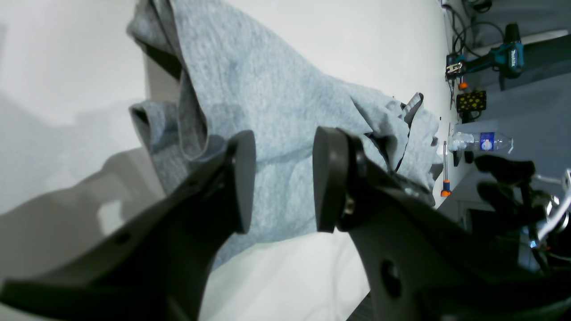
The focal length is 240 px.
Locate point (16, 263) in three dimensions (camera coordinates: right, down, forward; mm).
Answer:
(-124, 46, 106)

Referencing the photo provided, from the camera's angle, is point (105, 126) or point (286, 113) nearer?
point (105, 126)

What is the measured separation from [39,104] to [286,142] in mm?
138

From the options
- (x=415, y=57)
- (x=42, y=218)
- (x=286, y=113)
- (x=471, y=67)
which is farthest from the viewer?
(x=471, y=67)

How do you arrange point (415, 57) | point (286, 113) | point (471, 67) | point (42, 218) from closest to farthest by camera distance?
point (42, 218) → point (286, 113) → point (415, 57) → point (471, 67)

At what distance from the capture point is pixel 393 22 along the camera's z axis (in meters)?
0.44

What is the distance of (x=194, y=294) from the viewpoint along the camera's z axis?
0.08 metres

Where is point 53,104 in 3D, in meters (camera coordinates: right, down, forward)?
(-0.113, -0.028, 0.114)

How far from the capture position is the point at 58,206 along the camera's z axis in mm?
116

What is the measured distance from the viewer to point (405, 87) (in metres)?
0.50

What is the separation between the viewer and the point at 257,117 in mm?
161

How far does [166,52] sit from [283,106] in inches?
3.20

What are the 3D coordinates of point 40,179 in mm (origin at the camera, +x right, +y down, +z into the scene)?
(-117, 7, 112)

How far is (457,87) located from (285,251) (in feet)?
3.43

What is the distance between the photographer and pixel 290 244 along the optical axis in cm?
24.5

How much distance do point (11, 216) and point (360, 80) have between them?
364 mm

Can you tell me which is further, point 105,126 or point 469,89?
point 469,89

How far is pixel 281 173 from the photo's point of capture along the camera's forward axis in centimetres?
19.7

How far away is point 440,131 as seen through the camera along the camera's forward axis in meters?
0.77

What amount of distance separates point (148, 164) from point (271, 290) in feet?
0.53

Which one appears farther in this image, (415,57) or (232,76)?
(415,57)

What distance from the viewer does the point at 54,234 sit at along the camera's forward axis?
115 mm

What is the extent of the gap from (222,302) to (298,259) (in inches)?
3.54
